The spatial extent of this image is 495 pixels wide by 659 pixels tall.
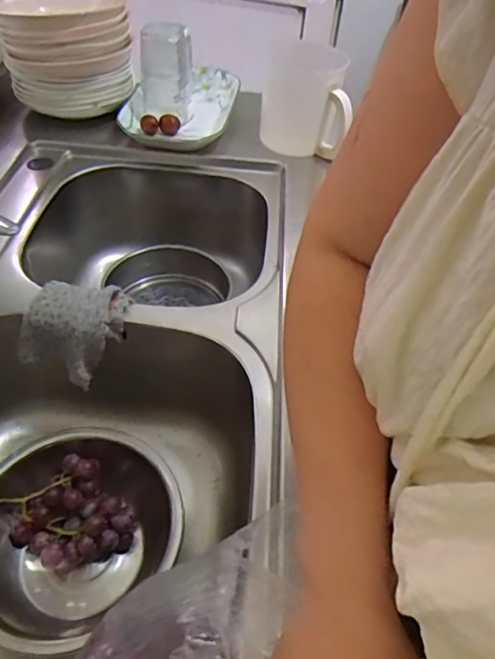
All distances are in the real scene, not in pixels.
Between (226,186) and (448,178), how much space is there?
2.046 feet

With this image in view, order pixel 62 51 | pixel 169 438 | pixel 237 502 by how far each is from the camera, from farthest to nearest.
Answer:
1. pixel 62 51
2. pixel 169 438
3. pixel 237 502

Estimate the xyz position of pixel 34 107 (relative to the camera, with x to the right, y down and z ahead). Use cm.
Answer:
(-34.2, -35.7, 80.2)

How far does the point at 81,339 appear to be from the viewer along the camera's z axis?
0.57m

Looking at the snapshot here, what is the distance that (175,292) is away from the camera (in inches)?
33.56

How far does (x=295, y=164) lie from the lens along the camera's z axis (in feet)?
2.66

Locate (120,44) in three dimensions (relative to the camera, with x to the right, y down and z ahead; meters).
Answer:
(-0.201, -0.451, 0.792)

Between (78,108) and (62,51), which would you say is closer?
(62,51)

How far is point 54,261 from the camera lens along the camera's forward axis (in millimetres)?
850

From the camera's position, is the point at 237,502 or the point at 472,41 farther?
the point at 237,502

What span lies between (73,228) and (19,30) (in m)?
0.29

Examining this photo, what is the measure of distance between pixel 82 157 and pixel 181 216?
0.608 ft

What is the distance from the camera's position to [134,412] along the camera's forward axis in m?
0.67

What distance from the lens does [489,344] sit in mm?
199

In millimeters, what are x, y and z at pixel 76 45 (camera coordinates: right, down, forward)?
(-253, -420, 739)

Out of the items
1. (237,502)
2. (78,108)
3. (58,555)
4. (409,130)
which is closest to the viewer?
(409,130)

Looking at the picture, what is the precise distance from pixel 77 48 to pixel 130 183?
0.679 ft

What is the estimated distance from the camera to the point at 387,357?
0.825 ft

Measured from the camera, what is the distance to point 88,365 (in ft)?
1.94

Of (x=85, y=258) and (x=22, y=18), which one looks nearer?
(x=22, y=18)

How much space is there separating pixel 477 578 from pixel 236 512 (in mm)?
439

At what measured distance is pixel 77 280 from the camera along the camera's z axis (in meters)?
0.88

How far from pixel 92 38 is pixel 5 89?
7.84 inches
